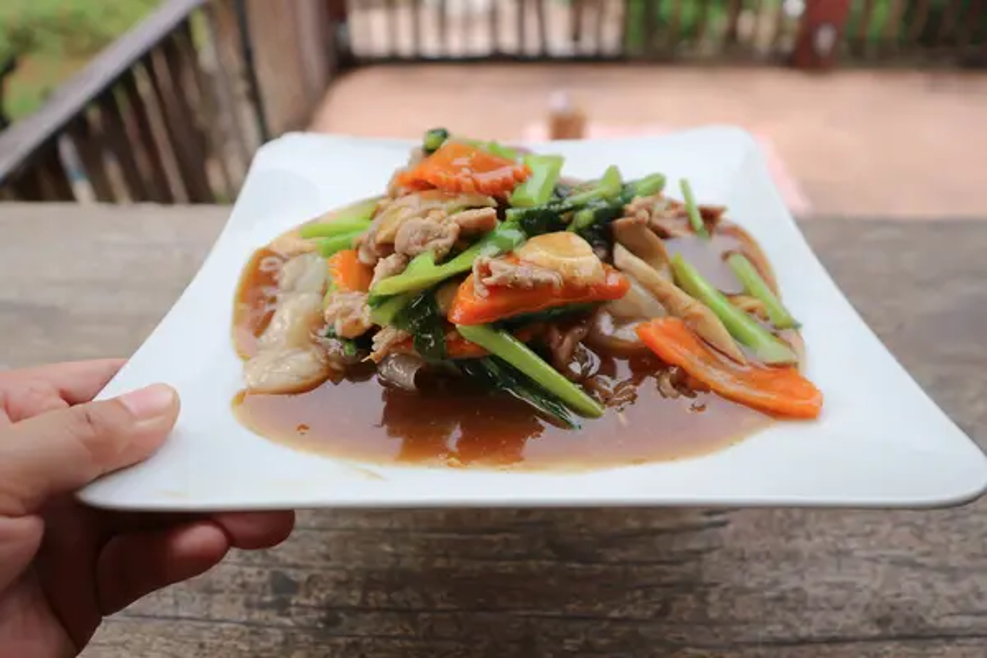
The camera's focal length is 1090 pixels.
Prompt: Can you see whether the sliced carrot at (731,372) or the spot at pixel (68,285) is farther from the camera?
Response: The spot at pixel (68,285)

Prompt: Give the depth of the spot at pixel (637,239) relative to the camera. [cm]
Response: Around 31.7 centimeters

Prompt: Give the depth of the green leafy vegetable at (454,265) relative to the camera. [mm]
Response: Around 287 millimeters

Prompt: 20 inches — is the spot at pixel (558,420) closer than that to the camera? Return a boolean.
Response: True

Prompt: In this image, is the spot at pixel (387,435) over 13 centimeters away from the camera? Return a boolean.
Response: True

